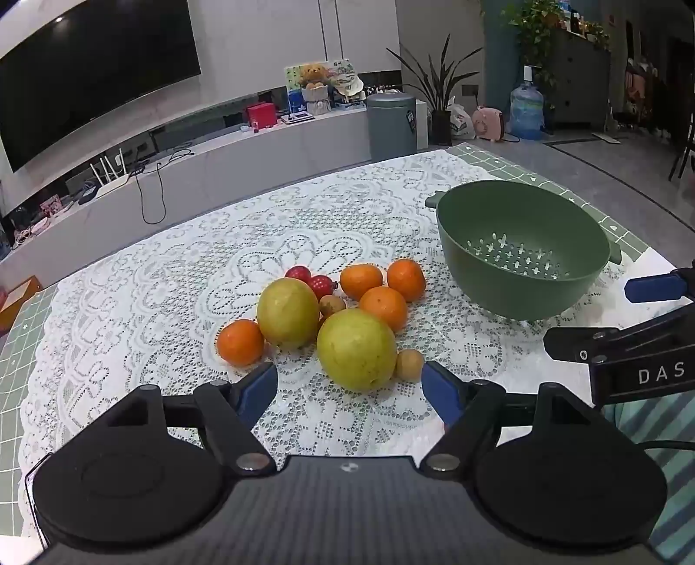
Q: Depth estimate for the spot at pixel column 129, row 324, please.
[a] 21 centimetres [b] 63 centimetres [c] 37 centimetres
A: c
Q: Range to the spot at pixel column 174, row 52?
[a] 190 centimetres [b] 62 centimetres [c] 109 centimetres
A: c
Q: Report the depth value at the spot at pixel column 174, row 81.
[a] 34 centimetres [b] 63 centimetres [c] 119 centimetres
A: c
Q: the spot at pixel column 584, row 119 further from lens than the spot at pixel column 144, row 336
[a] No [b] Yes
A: b
